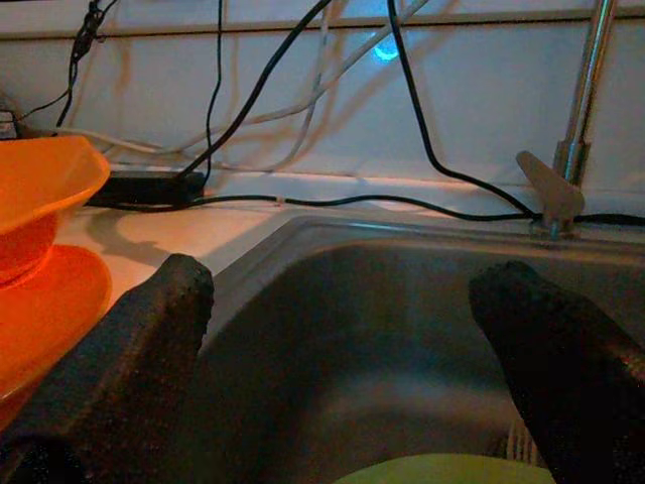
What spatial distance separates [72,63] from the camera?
1.505 ft

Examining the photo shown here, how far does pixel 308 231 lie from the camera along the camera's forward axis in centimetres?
40.2

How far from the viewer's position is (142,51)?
0.509 m

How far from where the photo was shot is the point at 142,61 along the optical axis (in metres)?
0.511

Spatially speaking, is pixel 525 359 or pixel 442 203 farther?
pixel 442 203

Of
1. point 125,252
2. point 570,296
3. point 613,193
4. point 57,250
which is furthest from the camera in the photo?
point 613,193

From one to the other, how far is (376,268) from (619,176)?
27.2 cm

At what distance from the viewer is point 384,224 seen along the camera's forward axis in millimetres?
412

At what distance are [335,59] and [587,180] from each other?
0.979 ft

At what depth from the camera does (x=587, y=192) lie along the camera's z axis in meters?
0.422

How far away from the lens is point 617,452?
6.1 cm

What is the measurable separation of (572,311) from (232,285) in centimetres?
23.6

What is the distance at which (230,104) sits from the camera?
486 millimetres

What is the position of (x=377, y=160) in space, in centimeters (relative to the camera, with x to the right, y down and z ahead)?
(6.5, -8.8, 47.1)

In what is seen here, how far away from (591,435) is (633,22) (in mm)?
440

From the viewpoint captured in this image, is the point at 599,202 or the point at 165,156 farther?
the point at 165,156

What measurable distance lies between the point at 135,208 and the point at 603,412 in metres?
0.485

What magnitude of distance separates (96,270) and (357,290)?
0.724 feet

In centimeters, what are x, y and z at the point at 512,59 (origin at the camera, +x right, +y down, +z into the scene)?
(19.0, -17.6, 39.8)

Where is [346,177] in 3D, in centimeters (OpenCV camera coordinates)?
(2.9, -7.0, 48.3)

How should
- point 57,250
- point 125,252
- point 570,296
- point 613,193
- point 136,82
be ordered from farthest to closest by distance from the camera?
1. point 136,82
2. point 613,193
3. point 125,252
4. point 57,250
5. point 570,296

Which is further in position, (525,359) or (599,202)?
(599,202)

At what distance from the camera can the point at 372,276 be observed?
386 millimetres
